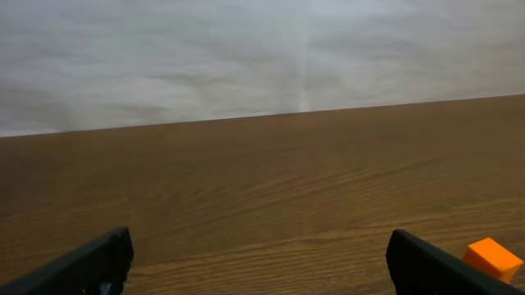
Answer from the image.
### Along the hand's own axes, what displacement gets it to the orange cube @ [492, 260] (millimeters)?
188 mm right, 104 mm down and 94 mm forward

